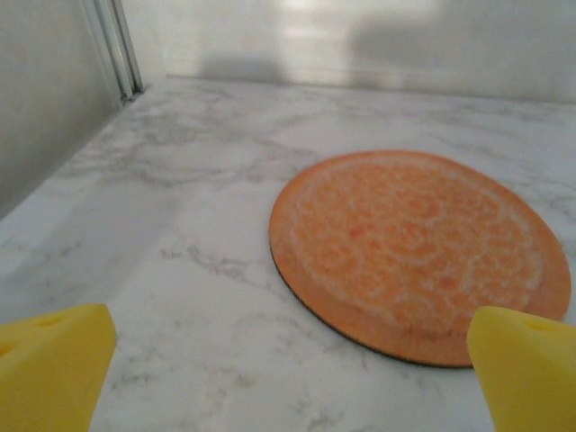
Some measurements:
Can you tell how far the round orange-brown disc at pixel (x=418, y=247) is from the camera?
It's roughly 25 cm from the lens.

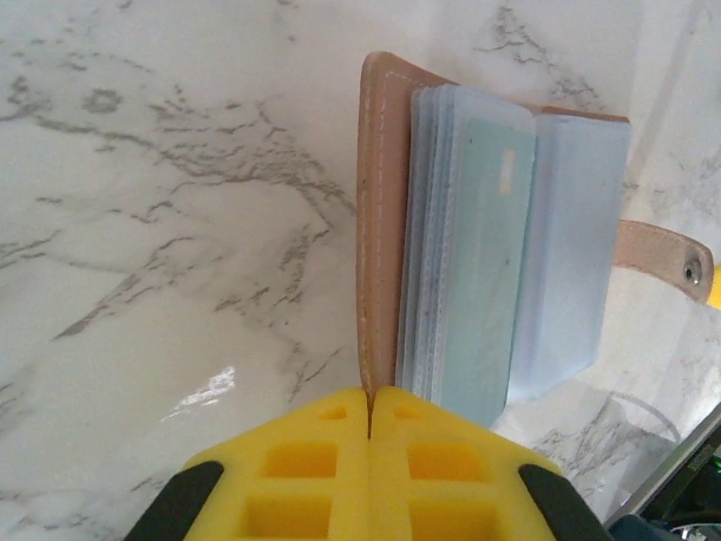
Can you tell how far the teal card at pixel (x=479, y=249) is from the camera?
It's roughly 11 cm from the lens.

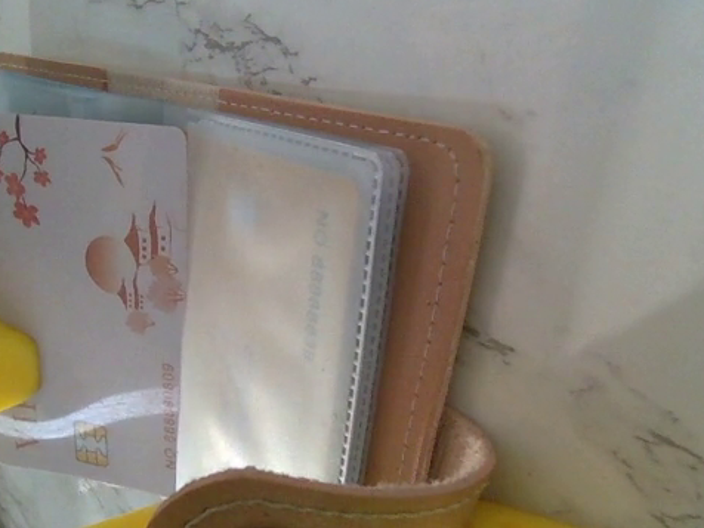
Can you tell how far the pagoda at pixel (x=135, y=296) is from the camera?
It's roughly 12 cm from the lens.

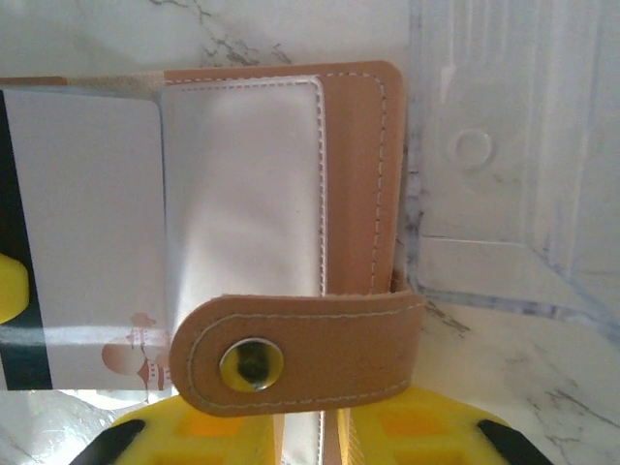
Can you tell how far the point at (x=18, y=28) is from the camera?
It's roughly 12 cm from the lens.

